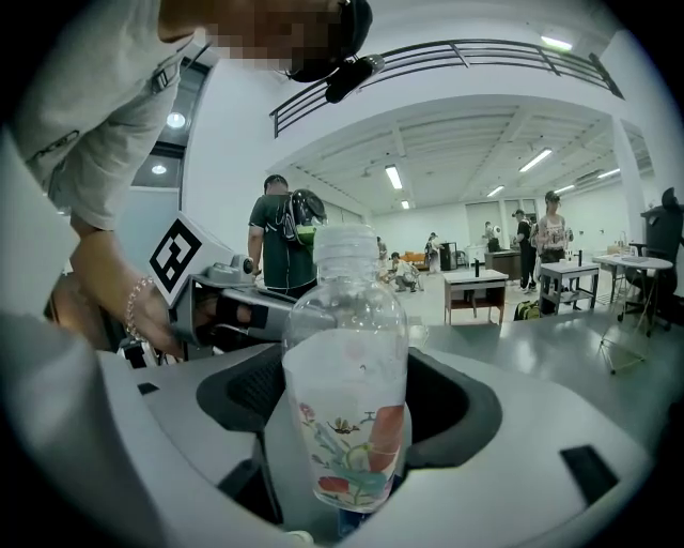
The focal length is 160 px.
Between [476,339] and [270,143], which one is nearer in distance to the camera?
[476,339]

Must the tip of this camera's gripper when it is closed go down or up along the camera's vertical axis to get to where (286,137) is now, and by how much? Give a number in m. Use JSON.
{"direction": "up", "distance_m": 2.033}

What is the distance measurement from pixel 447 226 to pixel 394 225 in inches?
83.87

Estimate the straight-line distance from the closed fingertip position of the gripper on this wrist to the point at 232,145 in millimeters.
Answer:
2990

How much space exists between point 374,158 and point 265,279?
9.998 ft

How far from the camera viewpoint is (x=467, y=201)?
5.371 meters

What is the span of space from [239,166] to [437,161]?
3805 mm

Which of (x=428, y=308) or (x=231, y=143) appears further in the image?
(x=428, y=308)

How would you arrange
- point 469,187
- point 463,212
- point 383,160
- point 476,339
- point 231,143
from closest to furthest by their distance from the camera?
point 476,339
point 231,143
point 383,160
point 469,187
point 463,212

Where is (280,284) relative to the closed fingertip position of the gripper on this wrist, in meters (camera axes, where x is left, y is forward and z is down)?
(0.463, 1.078, 0.065)

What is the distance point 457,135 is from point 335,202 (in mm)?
3437

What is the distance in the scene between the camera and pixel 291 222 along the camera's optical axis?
1.083 m

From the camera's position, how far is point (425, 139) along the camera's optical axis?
2167mm

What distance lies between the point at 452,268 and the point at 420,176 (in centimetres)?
393.5

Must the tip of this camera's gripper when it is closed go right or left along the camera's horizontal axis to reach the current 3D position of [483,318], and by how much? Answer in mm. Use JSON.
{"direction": "right", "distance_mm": 1850}

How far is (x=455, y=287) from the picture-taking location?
1.409 metres

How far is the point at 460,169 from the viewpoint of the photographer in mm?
3194

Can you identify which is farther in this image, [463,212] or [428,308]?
[463,212]

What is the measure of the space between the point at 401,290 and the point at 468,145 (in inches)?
144.41

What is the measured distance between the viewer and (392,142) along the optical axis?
2308mm

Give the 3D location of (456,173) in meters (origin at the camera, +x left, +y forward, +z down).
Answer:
(-3.046, 3.437, -2.520)

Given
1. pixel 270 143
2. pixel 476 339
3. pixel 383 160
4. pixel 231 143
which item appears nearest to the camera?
pixel 476 339

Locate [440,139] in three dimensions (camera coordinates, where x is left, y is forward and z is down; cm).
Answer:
(-171.5, 212.9, -224.6)

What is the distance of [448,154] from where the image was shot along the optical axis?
2.570 meters

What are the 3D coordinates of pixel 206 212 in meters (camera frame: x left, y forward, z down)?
(1.687, 1.617, -0.698)

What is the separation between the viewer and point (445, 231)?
5.781 metres

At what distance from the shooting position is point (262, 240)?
3.743 feet
